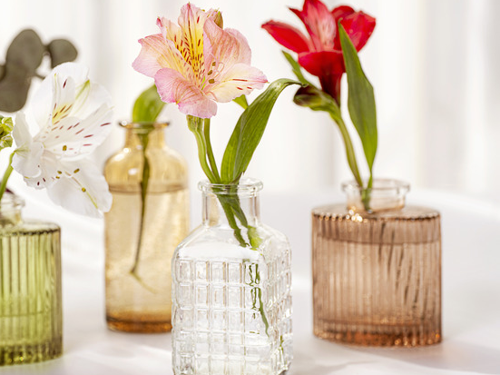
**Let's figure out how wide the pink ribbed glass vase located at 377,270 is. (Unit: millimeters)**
roughly 66 millimeters

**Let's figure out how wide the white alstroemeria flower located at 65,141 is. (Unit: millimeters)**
roughly 45 millimeters

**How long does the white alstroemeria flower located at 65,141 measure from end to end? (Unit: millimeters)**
roughly 72 millimeters

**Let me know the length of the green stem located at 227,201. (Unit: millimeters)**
roughly 108 millimeters

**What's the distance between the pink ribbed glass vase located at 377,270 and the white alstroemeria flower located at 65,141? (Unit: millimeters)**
roughly 177 millimeters

